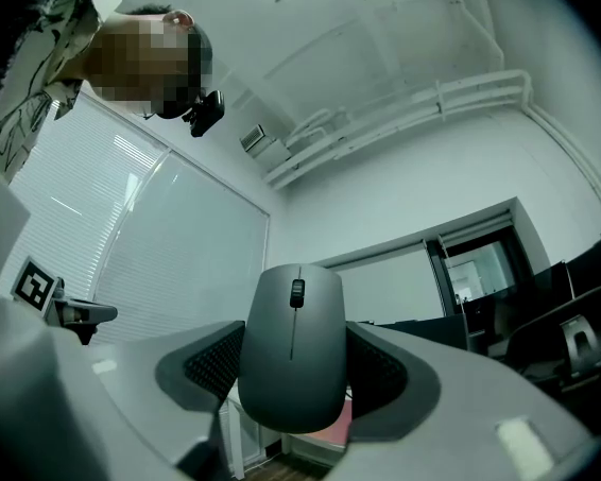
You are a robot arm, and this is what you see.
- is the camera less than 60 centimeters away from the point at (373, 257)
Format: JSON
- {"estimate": false}
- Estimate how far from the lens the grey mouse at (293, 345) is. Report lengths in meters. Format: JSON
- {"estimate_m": 0.083}
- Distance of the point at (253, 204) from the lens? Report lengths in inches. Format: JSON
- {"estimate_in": 62.4}
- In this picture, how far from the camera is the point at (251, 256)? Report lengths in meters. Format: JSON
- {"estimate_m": 1.393}
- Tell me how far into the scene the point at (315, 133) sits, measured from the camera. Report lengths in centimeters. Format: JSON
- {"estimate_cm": 150.3}
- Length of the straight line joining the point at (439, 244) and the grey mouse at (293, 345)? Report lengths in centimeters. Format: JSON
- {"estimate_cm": 148.9}
